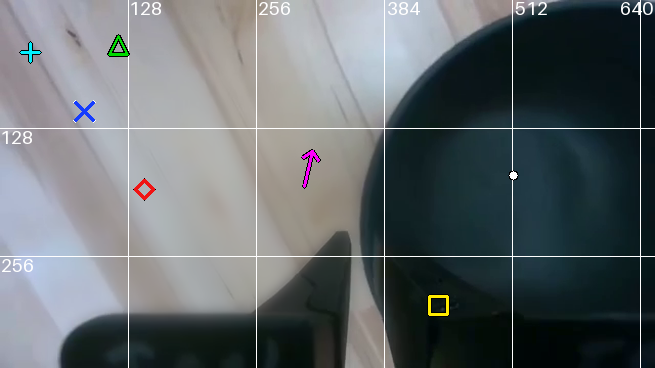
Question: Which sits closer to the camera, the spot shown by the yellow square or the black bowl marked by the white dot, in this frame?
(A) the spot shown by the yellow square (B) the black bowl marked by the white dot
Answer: (A) the spot shown by the yellow square

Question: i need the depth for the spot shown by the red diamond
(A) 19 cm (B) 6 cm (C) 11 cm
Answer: (A) 19 cm

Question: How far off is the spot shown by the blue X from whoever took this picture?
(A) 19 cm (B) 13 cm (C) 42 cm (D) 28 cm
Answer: (A) 19 cm

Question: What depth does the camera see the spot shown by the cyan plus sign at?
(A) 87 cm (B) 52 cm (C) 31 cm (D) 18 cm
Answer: (D) 18 cm

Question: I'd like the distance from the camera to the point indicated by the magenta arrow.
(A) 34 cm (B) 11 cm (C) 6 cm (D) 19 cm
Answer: (D) 19 cm

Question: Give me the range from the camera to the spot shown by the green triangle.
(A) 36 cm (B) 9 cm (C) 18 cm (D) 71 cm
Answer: (C) 18 cm

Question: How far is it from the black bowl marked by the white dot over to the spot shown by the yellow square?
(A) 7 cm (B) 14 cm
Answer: (B) 14 cm

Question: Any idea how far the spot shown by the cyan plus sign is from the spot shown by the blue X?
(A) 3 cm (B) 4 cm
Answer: (B) 4 cm

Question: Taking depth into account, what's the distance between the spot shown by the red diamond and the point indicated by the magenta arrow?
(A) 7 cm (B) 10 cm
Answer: (B) 10 cm

